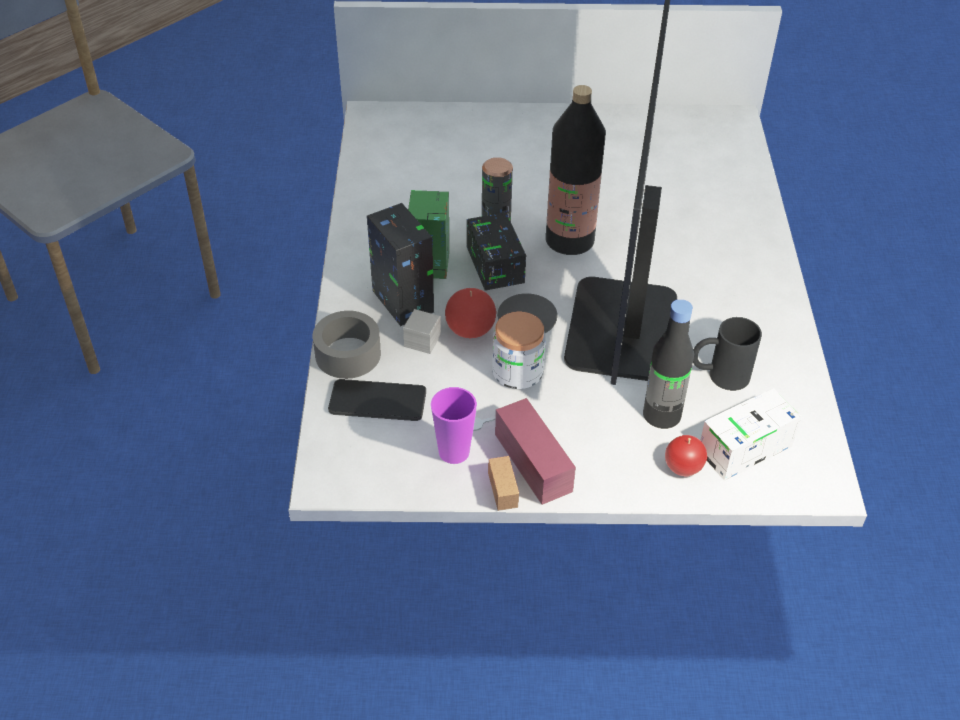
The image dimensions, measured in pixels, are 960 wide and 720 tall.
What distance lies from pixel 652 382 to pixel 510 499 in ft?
0.913

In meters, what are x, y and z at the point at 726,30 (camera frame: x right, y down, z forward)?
(0.474, -0.634, 2.275)

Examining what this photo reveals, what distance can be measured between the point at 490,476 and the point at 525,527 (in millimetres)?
957

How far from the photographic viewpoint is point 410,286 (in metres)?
1.903

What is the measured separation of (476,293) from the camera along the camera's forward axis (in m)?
1.900

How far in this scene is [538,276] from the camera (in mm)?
2040

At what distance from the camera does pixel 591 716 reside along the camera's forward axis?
7.684 ft

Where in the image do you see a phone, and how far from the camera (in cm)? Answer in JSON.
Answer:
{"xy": [377, 400], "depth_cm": 183.0}

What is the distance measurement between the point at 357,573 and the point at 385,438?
859 millimetres

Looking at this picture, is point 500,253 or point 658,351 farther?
point 500,253

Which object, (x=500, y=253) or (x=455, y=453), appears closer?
(x=455, y=453)

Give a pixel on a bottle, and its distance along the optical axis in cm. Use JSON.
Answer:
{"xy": [670, 370], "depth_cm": 171.2}

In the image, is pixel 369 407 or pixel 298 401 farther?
pixel 298 401

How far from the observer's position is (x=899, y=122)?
3732 mm

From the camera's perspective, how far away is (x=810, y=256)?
329.1cm

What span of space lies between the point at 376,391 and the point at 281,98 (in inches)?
86.39

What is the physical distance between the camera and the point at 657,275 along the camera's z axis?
6.709 feet

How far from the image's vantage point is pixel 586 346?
1912 millimetres

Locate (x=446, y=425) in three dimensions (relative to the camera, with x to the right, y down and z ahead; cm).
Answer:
(-4.8, 9.3, 168.0)
